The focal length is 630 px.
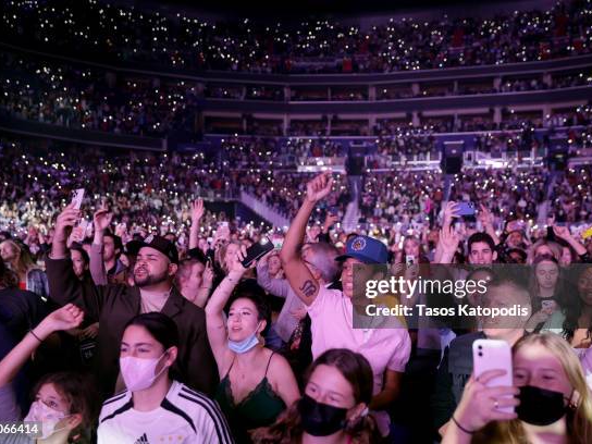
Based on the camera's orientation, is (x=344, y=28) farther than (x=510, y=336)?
Yes

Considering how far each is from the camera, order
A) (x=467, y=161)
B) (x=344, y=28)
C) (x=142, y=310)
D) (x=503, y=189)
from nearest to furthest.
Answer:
(x=142, y=310) → (x=503, y=189) → (x=467, y=161) → (x=344, y=28)

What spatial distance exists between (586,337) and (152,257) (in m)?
2.80

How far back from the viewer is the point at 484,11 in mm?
47574

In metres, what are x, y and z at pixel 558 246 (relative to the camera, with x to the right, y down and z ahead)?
(2.66, 0.25, 6.42)

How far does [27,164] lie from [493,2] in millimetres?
36590

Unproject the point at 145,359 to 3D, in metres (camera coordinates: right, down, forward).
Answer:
(-0.68, 0.62, 2.84)

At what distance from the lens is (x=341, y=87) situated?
4486cm

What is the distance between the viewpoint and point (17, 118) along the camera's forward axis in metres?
29.1

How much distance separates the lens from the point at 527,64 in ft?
133

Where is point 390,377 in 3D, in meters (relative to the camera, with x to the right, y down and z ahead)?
(0.53, 0.87, 3.54)

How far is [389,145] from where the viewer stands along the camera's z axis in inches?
1495

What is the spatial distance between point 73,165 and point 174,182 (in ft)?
15.3

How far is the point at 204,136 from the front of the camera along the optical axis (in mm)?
39377

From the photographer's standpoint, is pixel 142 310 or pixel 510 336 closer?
pixel 510 336

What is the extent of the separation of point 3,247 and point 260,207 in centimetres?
2330

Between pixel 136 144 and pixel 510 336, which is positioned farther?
pixel 136 144

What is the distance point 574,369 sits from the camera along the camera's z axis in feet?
7.48

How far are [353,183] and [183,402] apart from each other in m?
30.3

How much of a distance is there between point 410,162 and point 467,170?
3.21m

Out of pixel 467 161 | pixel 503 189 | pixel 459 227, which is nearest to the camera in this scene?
pixel 459 227

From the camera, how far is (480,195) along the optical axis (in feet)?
91.5

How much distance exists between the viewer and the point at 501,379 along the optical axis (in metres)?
1.89
